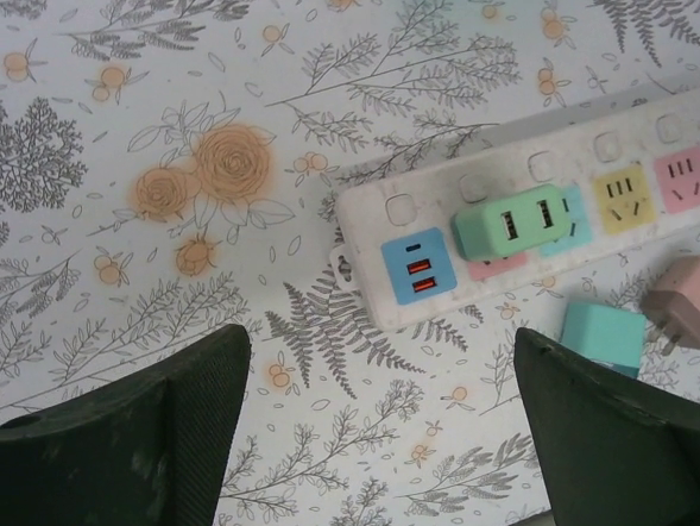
Question: To slide the plug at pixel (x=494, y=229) until it touches the power strip, which way, right or left, must the plug be pushed as seen in the image?
1. left
2. right
Answer: 2

Question: Say someone nudges the power strip straight toward the middle of the picture. Would it slide right or left?
1. left
2. right
Answer: 1

Question: Would the plug be cut away before the middle if you cropped the photo bit by bit from its left side?
1. yes
2. no
Answer: 2

